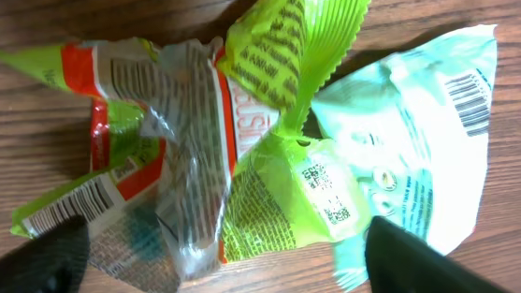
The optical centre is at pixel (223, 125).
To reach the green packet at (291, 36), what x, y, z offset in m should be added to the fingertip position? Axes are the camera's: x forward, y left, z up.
(-0.010, -0.020, 0.059)
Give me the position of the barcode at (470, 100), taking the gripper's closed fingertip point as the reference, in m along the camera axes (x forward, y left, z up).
(0.018, -0.095, 0.043)
